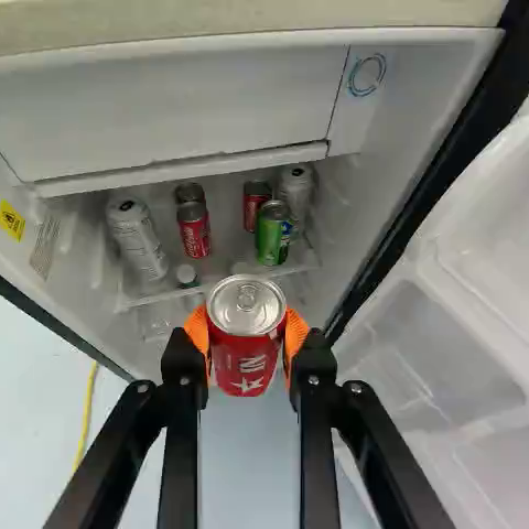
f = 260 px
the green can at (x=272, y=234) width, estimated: 0.064 m
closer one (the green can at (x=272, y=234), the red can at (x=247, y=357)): the red can
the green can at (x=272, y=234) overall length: 0.125 m
